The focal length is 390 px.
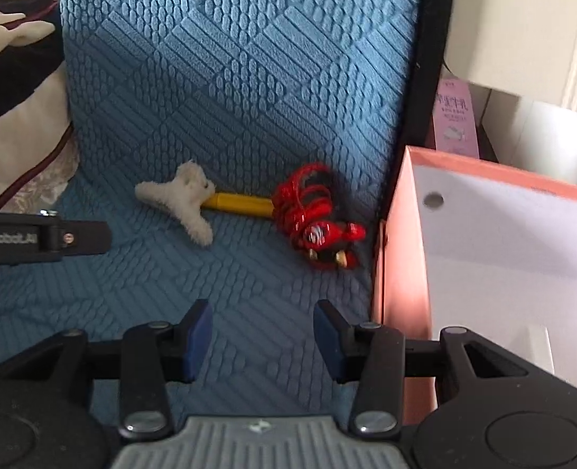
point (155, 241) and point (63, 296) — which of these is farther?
point (155, 241)

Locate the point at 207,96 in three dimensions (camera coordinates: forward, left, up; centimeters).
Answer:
(35.1, 7.6, 13.1)

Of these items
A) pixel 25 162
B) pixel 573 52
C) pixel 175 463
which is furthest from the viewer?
pixel 25 162

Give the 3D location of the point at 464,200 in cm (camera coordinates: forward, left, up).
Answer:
(32.7, -15.8, 2.9)

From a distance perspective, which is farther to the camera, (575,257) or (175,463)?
(575,257)

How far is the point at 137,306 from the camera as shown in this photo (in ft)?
1.029

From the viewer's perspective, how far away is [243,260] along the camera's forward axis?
14.33 inches

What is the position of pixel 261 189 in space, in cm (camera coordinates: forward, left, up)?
(40.7, 2.8, 4.7)

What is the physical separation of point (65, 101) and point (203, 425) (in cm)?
42.4

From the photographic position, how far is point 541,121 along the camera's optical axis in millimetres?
825

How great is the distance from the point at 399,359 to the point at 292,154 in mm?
321

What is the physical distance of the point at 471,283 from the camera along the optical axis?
35.2 cm

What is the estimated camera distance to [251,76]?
333 millimetres

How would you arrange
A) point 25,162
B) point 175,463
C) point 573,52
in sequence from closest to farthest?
point 175,463
point 573,52
point 25,162

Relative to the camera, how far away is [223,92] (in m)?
0.348

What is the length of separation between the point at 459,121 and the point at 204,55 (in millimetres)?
996

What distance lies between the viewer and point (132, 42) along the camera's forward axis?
32.4 cm

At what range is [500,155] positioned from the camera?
1.073 metres

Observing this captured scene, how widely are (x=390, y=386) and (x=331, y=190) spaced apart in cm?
31.9

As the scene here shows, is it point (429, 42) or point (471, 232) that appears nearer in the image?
point (429, 42)

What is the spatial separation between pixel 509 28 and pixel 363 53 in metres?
0.129

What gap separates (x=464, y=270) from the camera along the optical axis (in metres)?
0.363

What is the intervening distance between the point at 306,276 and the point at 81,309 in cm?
20.5
